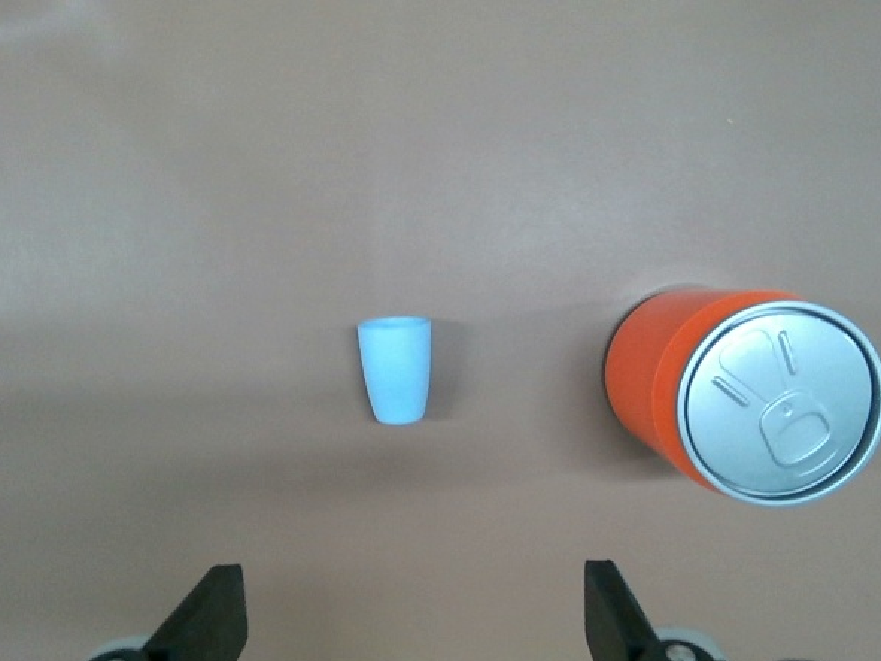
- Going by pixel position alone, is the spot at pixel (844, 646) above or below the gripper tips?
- below
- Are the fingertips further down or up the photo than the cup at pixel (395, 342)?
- down
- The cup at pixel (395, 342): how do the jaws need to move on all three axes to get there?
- 4.4 cm to the left, 2.9 cm up, 42.7 cm forward
